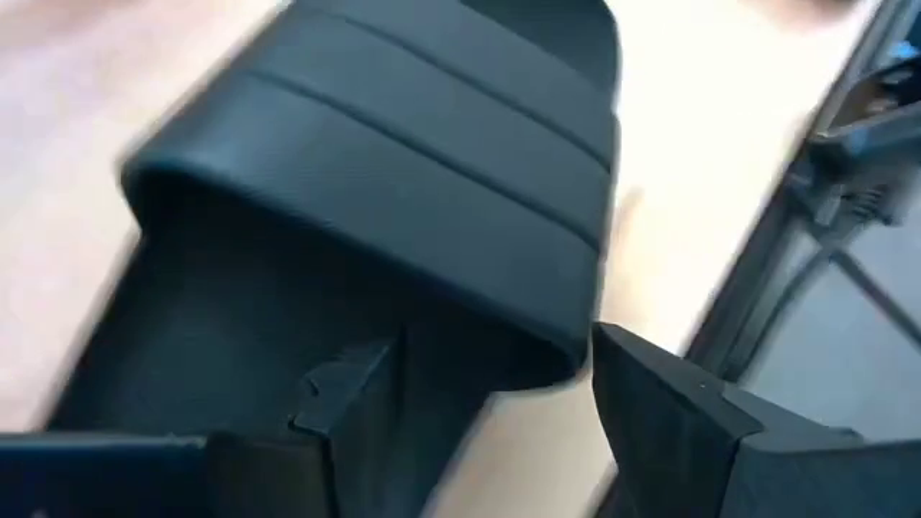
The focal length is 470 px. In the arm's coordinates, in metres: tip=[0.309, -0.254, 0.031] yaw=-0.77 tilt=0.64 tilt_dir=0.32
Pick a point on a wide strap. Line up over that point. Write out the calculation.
Wide strap: pixel (403, 158)
Where the gripper would land: (467, 348)
Gap right in the image ≈ -0.028 m
Gap up in the image ≈ 0.039 m
Image right, in the arm's axes = (cos(yaw), sin(yaw)) = (cos(-0.77), sin(-0.77)) = (0.718, -0.696)
Image up, in the arm's axes = (-sin(yaw), cos(yaw)) = (0.696, 0.718)
Move = gap right × image right + gap up × image up = -0.028 × (0.718, -0.696) + 0.039 × (0.696, 0.718) = (0.007, 0.047) m
New position = tip + move = (0.309, -0.254) + (0.007, 0.047) = (0.316, -0.207) m
Length of the move = √(0.007² + 0.047²) = 0.048 m
Already lined up (within 0.02 m)? 0.048 ≥ 0.02, so no
